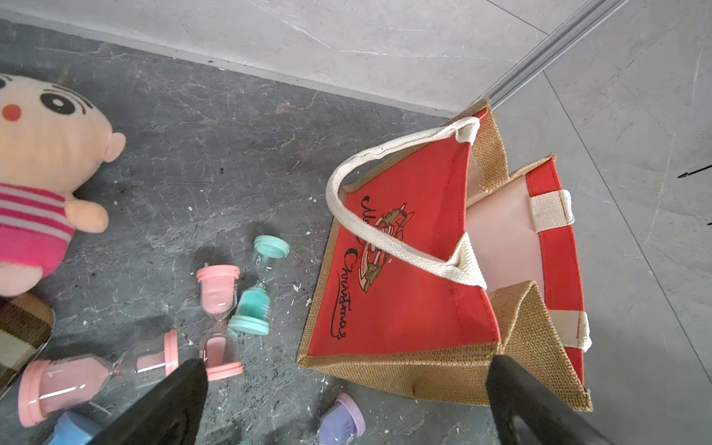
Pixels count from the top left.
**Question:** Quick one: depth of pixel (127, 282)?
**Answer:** 296 millimetres.

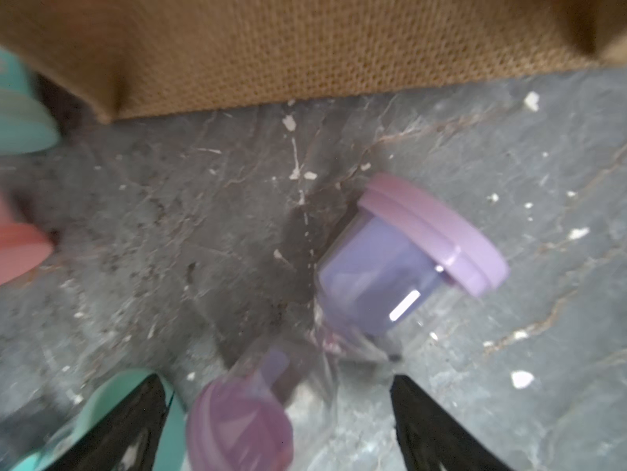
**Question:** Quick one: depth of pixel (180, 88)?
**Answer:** 88 millimetres.

